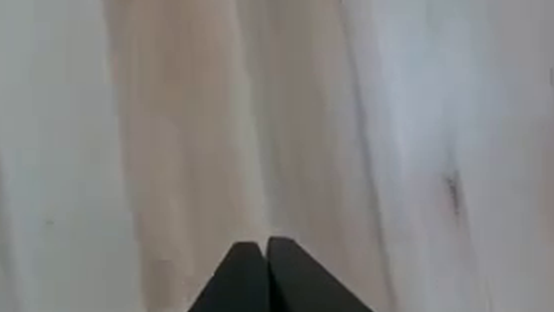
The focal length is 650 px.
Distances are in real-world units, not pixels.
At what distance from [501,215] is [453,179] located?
0.060 ft

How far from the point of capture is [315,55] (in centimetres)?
21.5

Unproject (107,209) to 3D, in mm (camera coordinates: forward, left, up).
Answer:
(211, 57, -18)

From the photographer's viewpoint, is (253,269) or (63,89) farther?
(63,89)

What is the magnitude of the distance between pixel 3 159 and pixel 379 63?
0.424ft

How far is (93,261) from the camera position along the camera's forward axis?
21.0cm

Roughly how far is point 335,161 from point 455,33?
2.20 inches

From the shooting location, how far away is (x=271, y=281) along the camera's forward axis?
0.291 ft

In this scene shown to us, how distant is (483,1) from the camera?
0.713 ft

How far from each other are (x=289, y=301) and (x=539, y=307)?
15.5 centimetres

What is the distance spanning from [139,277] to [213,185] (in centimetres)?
3.9

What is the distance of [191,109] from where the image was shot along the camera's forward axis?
0.701ft

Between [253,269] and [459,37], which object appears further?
[459,37]

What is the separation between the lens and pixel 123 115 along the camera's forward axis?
21.3 cm

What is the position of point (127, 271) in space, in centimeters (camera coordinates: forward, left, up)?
(21.0, 5.0, -3.8)

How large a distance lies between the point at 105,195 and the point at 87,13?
62 mm

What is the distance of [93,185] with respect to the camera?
21.1 cm

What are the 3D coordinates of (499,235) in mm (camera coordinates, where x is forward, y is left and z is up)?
(213, -68, -25)

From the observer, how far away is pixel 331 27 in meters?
0.22

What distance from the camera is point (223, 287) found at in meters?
0.08
